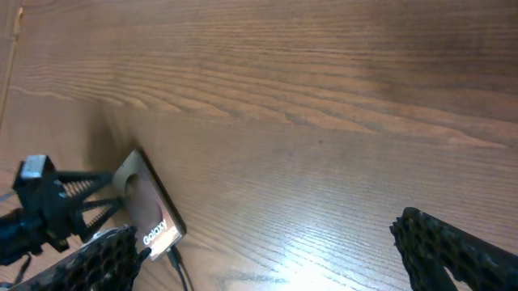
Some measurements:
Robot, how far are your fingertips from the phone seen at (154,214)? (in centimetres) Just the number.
34.5
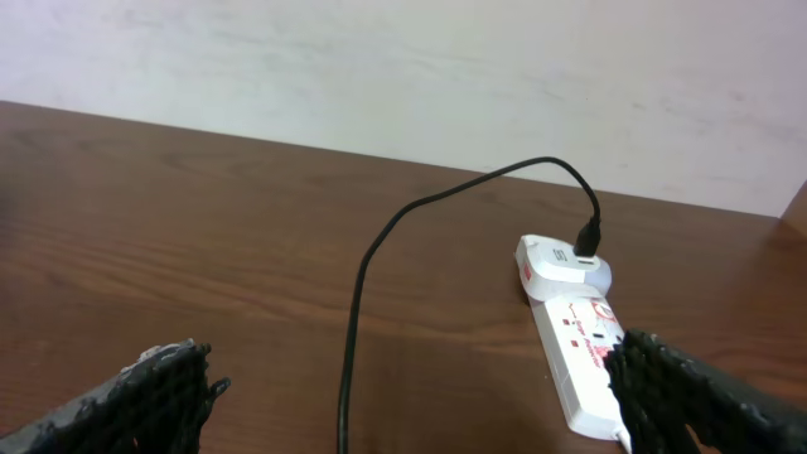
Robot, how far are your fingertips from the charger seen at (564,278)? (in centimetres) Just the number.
26.3
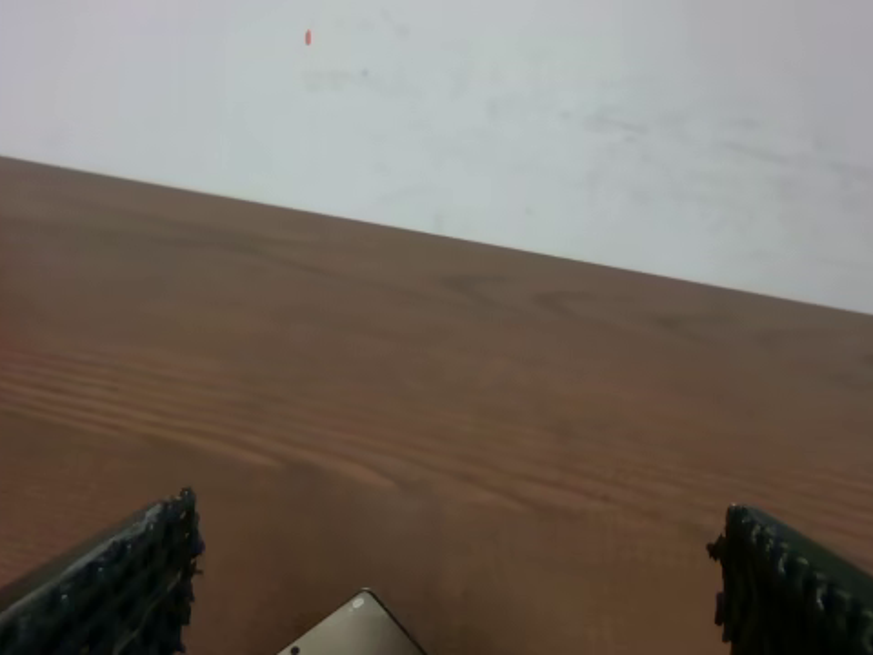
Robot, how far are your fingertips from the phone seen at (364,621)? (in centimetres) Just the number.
17.8
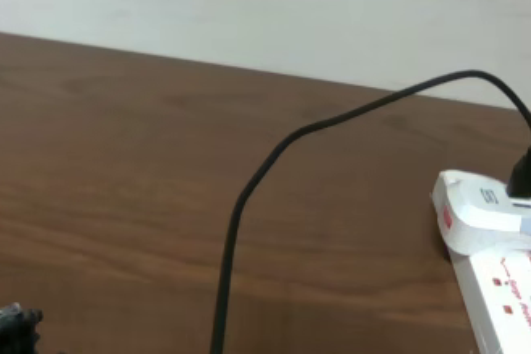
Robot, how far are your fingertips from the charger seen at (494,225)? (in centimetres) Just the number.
26.3
